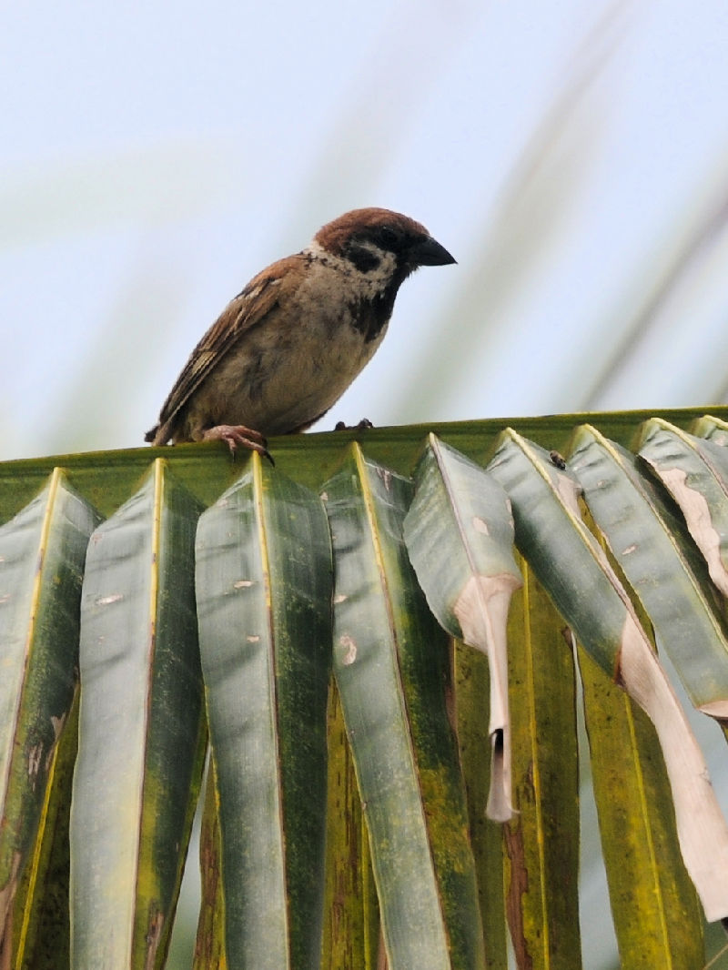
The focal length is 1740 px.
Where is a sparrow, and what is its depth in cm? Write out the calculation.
Location: (296, 334)
Endpoints: (156, 444), (419, 223)
Size in the image = √((419 - 156)² + (444 - 223)²) = 344 px
Real size ≈ 11.5 cm
Distance = focal length × real size / size in the image = 1740 × 11.5 / 344 = 58.2 cm
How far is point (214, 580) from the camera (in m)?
0.361
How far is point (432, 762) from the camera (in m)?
0.334
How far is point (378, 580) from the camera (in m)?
0.362
